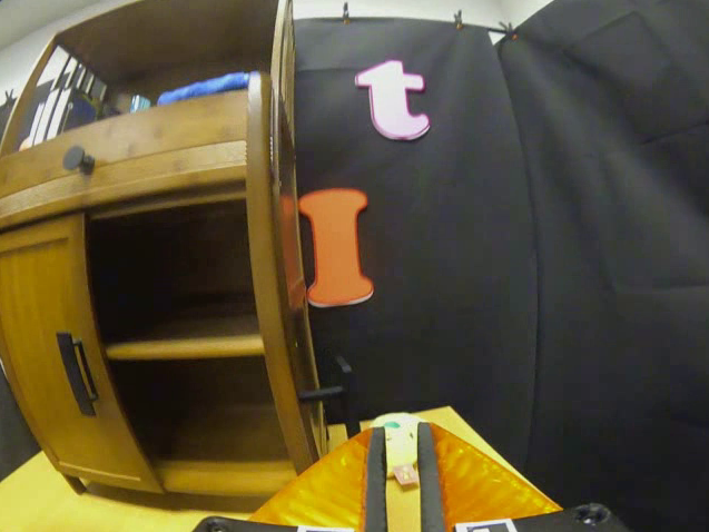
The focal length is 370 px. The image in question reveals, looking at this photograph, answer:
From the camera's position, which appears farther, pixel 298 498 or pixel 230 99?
pixel 230 99

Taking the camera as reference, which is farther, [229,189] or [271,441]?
[271,441]

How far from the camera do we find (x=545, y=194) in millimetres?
934

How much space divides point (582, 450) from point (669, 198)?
80.0 centimetres

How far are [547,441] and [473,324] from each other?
0.519 m

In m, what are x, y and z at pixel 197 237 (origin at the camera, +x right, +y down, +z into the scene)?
(-0.360, -0.075, 0.760)

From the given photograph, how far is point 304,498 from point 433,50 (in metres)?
1.255

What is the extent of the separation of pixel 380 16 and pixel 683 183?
1.101m

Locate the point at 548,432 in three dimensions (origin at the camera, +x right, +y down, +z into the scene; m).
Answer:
(0.590, 0.588, 0.876)

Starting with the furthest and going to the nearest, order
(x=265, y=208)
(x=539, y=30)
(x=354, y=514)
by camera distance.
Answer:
1. (x=539, y=30)
2. (x=265, y=208)
3. (x=354, y=514)

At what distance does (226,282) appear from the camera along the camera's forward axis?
0.774 meters

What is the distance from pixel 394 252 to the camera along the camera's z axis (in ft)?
3.014

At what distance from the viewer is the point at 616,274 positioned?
70.1cm

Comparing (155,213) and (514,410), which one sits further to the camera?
(514,410)

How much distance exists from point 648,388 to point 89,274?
1.113m

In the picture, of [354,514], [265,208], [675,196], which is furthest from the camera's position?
[675,196]

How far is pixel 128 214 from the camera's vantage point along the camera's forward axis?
0.414 meters

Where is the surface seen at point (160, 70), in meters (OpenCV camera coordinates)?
(-0.536, -0.594, 0.720)

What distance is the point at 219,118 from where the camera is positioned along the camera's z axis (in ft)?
1.310

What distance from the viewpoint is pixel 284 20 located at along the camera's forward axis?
49.1 centimetres

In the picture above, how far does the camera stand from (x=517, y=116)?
0.985 meters

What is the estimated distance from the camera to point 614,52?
575 millimetres

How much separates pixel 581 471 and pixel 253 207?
3.667 feet
